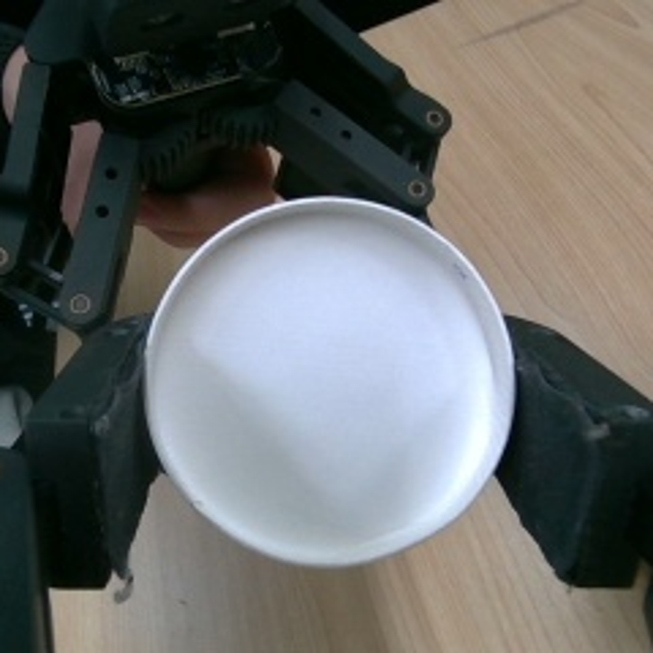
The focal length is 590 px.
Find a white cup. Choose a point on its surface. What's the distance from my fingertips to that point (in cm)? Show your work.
Where the fingertips would meet: pixel (317, 360), depth ≈ 11.2 cm
White cup: pixel (330, 368), depth ≈ 8.4 cm
Forward = object depth - fingertip depth = 8.4 - 11.2 = -2.8 cm
Right of the fingertips ≈ 0.0 cm
Down from the fingertips ≈ -0.1 cm
Straight-line distance = √(forward² + right² + down²) = √((-2.8)² + 0.0² + (-0.1)²) = 2.8 cm
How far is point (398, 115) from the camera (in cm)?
16.1
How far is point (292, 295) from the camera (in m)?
0.08
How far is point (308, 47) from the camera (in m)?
0.16
